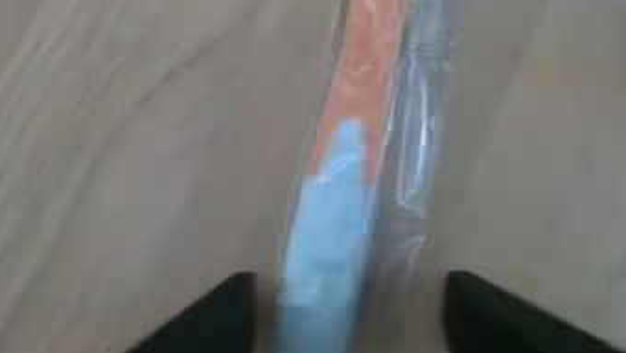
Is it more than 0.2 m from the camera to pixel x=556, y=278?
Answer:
no
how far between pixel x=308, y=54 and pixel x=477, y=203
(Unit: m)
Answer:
roughly 0.039 m
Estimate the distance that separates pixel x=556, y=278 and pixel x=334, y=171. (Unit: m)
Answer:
roughly 0.041 m
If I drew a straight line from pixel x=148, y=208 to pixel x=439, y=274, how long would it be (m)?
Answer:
roughly 0.051 m
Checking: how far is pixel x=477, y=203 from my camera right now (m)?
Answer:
roughly 0.101 m
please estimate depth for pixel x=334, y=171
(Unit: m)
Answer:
roughly 0.102 m
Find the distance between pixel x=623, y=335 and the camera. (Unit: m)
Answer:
roughly 0.098 m
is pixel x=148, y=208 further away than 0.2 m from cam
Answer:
no
